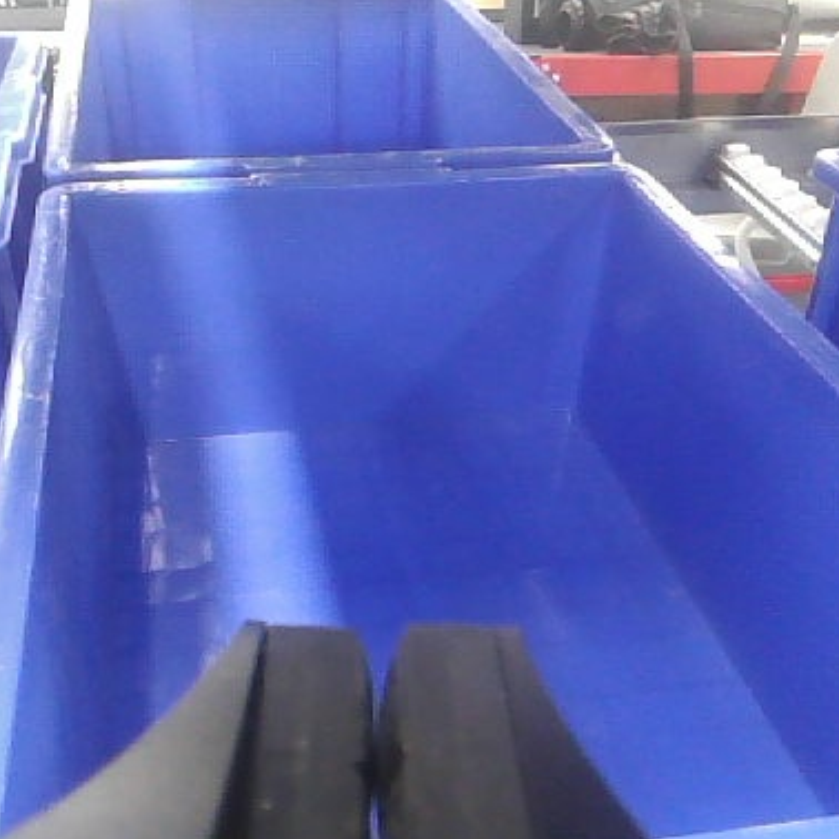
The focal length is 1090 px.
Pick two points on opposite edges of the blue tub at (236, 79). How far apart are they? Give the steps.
Actual size ~ 35.1 cm
Edges: (57, 87), (534, 68)
Apparent size = sqrt((534 - 57)**2 + (87 - 68)**2) = 477 px
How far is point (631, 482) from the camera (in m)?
0.659
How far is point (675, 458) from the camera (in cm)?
60.1
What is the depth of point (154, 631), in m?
0.565
